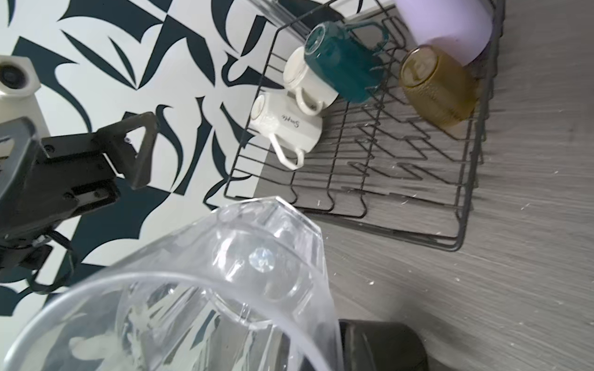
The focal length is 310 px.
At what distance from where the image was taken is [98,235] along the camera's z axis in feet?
2.148

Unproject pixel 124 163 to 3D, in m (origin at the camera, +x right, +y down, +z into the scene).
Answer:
(-0.166, -0.022, 0.335)

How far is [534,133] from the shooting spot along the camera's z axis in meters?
0.301

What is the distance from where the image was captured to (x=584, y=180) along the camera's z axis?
25.8 cm

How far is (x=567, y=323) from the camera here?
0.248m

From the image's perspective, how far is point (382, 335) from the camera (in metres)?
0.318

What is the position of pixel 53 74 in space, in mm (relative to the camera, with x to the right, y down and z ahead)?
(-411, -182, 591)

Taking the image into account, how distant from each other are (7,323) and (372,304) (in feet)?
2.000

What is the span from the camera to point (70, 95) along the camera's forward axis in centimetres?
60.7

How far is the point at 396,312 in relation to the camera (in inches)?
15.06

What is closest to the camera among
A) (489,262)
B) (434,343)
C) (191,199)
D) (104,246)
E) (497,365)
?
(497,365)

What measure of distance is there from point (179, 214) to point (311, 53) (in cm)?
45.6

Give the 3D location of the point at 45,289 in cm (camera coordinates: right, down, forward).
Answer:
(-42.2, 16.2, 61.4)

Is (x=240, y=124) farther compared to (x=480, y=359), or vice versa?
(x=240, y=124)

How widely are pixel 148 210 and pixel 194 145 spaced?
152 mm

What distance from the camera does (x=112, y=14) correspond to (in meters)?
0.617

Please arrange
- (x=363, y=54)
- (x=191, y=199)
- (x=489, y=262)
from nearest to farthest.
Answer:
(x=489, y=262) < (x=363, y=54) < (x=191, y=199)

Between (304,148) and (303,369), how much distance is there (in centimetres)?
48.5

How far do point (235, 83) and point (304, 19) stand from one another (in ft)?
0.734

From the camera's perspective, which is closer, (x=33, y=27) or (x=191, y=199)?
(x=33, y=27)

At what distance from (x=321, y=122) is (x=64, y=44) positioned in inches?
18.22

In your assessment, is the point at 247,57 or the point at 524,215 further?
the point at 247,57

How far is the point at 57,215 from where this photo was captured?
0.280m
